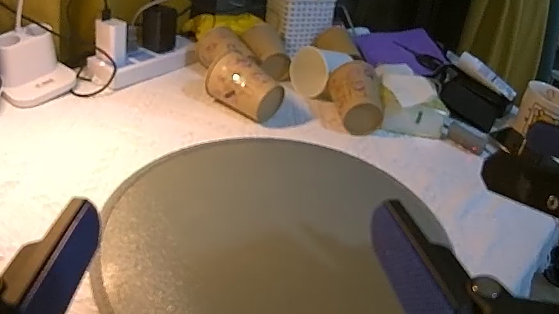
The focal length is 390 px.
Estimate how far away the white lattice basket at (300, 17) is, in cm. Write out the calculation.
True span ≈ 11.6 cm
Edges: (266, 20), (330, 25)
Apparent span = √((330 - 266)² + (25 - 20)²) = 64 px
Distance from the camera = focal length · true span / apparent span = 390 · 11.6 / 64 = 70.7 cm
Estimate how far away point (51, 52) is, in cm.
51.2
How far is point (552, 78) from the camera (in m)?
0.939
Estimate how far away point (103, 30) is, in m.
0.526
